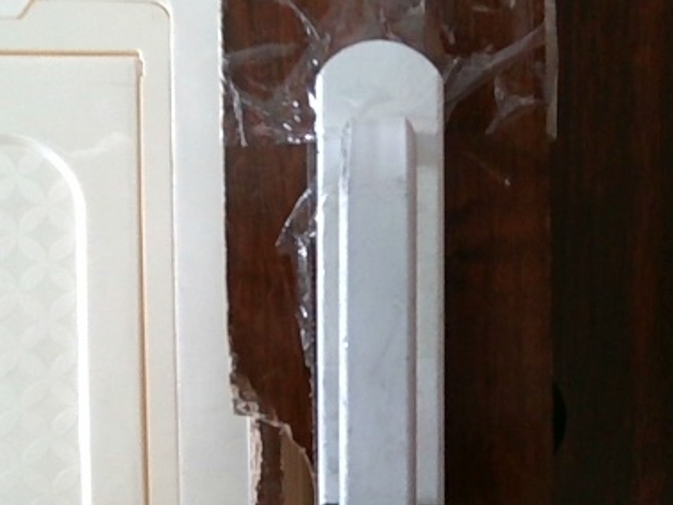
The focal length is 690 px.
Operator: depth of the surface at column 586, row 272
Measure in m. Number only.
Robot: 0.249
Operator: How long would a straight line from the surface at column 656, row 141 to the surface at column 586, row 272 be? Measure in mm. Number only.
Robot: 56
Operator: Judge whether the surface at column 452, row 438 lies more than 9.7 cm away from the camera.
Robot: Yes
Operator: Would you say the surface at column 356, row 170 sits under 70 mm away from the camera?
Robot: No
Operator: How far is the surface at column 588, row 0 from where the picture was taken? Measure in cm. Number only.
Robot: 25.3
